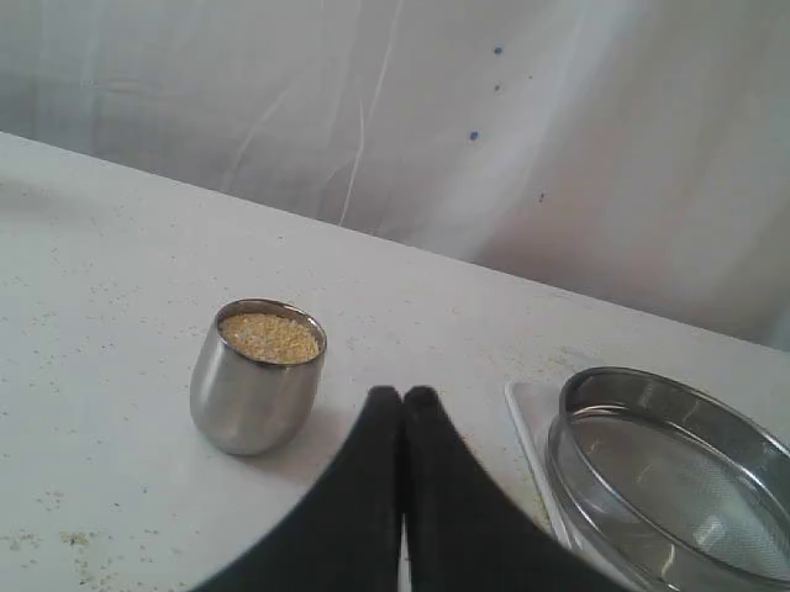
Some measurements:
Operator: Imagine arms parked at each side of the frame. Which arm, right or left, would need to stretch less to reach the sieve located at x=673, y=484?
Robot: Right.
Operator: Should the camera pan left to bring the sieve to the centre of the shot?
Robot: No.
